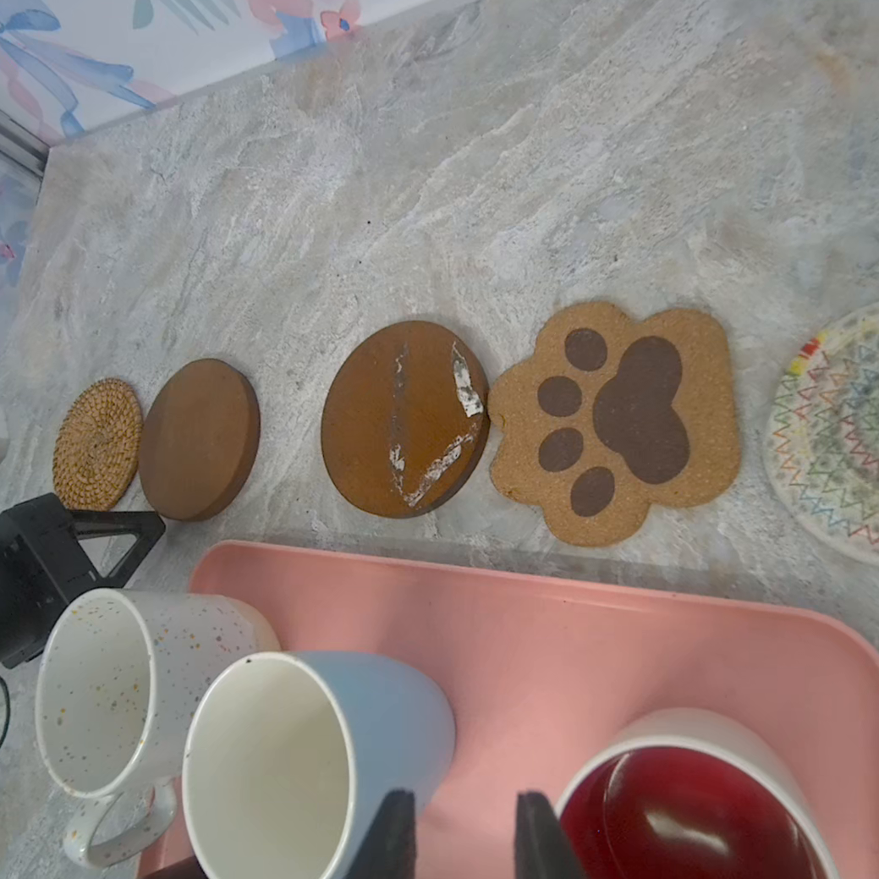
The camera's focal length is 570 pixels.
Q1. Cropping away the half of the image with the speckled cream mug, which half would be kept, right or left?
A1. right

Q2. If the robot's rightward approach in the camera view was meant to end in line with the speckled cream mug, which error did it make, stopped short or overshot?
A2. overshot

